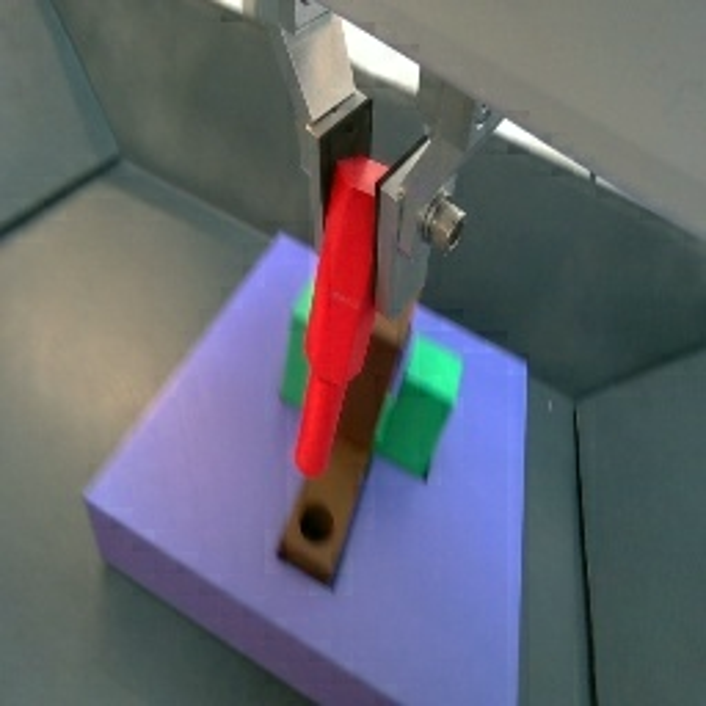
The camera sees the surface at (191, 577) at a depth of 0.216m.
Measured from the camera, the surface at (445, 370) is 0.249m away.
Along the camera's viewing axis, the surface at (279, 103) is 0.425m out.
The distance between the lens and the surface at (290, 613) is 0.210m.
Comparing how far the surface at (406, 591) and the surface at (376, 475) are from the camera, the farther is the surface at (376, 475).
